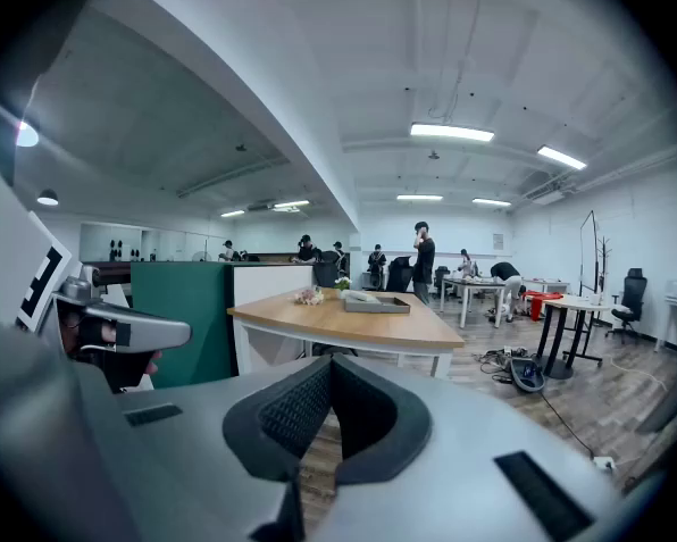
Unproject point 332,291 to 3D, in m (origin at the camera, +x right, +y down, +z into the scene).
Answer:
(-0.051, 0.171, 1.424)

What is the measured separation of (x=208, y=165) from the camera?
318.7cm

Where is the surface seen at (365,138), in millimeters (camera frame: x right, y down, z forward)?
(542, -2607, 2881)

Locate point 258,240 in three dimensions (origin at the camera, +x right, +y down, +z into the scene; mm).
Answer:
(-2904, -1120, 5848)

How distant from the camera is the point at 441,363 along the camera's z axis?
0.54 meters

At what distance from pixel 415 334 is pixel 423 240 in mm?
2127

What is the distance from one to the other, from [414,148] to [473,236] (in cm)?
356.9

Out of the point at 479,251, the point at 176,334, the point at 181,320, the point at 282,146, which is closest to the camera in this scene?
the point at 176,334

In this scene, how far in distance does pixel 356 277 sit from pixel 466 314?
10.979 ft

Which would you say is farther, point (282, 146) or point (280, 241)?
point (280, 241)

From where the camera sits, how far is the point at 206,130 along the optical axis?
2.06 m

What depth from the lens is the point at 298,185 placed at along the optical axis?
4.71 m

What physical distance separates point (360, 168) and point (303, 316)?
4.34 m

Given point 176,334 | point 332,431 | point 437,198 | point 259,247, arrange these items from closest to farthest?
point 176,334 < point 332,431 < point 437,198 < point 259,247

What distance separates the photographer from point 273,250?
5.76m

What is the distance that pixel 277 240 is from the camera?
572.5 centimetres

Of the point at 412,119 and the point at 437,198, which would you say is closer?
the point at 412,119

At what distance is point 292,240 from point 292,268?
455.5 cm

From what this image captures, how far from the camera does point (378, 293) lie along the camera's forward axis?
4.601 feet

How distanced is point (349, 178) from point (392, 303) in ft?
12.33

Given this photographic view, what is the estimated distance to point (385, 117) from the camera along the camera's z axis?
230.3 cm

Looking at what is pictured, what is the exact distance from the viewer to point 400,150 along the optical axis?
117.18 inches

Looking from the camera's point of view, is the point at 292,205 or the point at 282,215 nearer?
the point at 292,205
